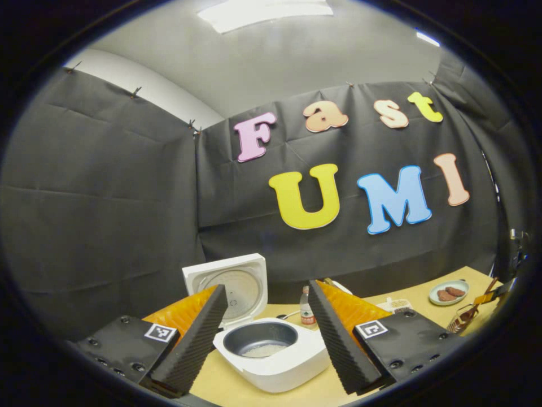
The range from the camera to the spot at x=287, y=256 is 868 millimeters.
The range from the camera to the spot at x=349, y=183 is 809 millimeters.
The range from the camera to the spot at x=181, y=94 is 1942 millimeters.
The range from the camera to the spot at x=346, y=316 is 82 millimeters.
